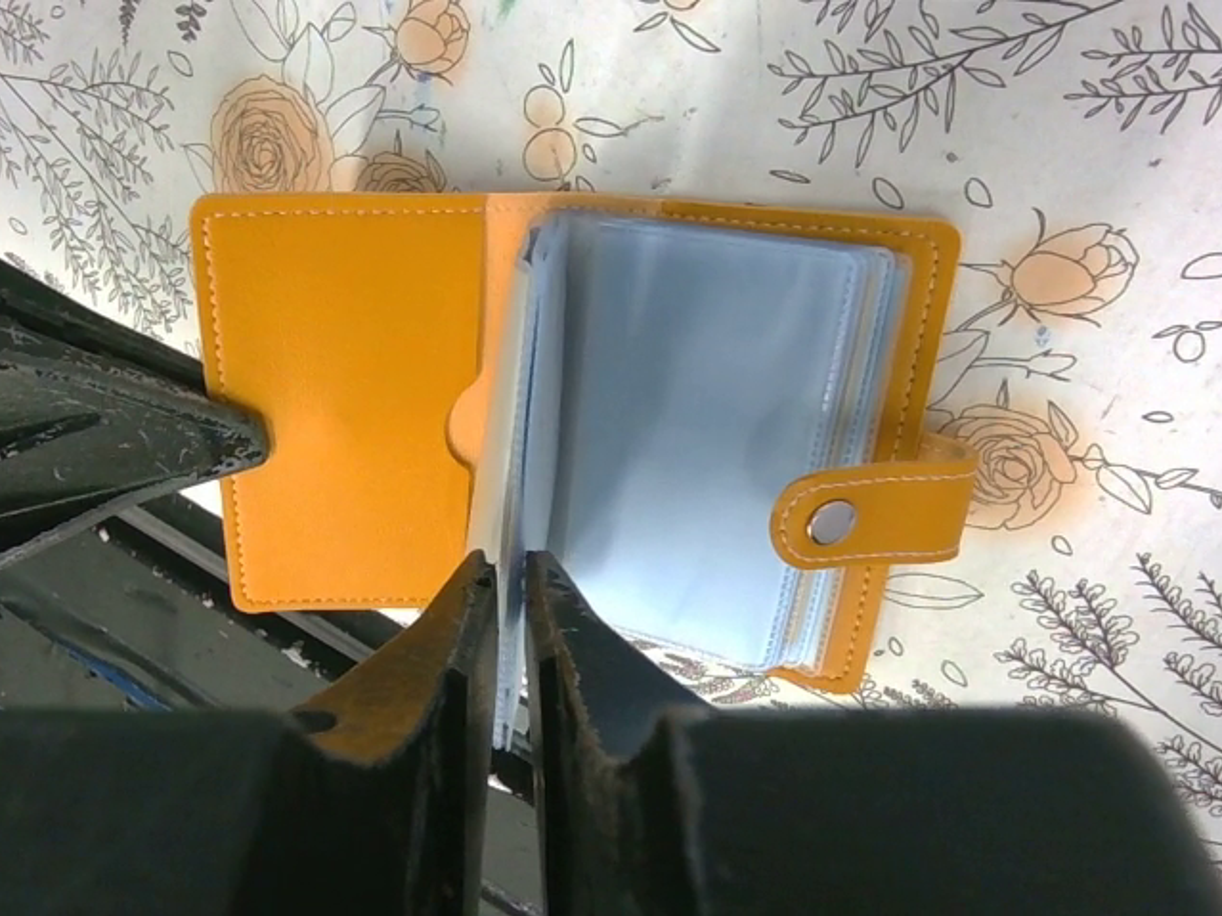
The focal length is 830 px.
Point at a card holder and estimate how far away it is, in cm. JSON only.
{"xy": [356, 285], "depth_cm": 17.1}
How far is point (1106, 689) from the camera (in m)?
0.17
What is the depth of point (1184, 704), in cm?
16.4
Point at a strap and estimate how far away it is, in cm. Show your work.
Pixel: (886, 507)
Opposite edges: (775, 506), (970, 496)
Apparent size = sqrt((970 - 775)**2 + (506 - 496)**2) = 195 px
Physical size ~ 3.7 cm
Distance from the camera = focal length * physical size / apparent size = 830 * 3.7 / 195 = 15.7 cm
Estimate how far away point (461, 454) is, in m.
0.19
